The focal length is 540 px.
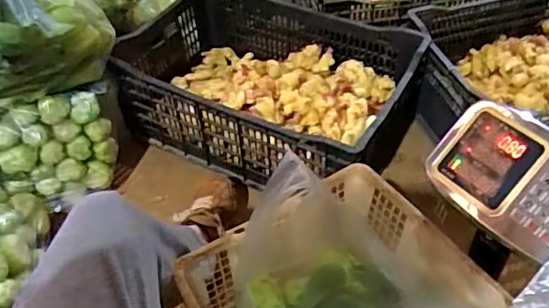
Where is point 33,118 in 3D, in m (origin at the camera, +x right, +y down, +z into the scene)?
(-0.449, -0.066, 1.011)

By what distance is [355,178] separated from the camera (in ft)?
2.819

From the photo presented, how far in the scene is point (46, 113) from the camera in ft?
3.327

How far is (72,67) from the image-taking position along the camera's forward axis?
99.3 cm

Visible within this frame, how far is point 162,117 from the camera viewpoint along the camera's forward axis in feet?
3.849

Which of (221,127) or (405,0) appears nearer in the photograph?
(221,127)

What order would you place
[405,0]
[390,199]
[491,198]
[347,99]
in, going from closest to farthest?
[491,198] < [390,199] < [347,99] < [405,0]

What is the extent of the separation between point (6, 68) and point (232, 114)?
0.392m

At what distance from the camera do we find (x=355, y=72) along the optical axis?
121.9cm

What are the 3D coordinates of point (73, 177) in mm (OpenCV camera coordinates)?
(-404, 47, 1093)

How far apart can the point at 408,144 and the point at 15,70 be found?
817mm

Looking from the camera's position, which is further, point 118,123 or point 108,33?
point 118,123

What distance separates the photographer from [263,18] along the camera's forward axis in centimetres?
133.3

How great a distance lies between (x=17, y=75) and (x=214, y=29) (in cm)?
59.3

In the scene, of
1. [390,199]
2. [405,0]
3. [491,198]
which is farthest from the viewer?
[405,0]

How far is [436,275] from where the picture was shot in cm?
77.5

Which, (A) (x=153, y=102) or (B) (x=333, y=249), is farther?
(A) (x=153, y=102)

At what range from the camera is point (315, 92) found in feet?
3.887

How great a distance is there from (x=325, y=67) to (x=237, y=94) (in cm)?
21.8

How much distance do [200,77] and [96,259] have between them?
0.842 meters

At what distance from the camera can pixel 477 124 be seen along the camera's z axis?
747 millimetres

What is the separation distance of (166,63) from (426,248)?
73.6 cm

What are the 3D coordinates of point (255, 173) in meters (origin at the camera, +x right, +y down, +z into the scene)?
(-0.039, 0.040, 1.138)
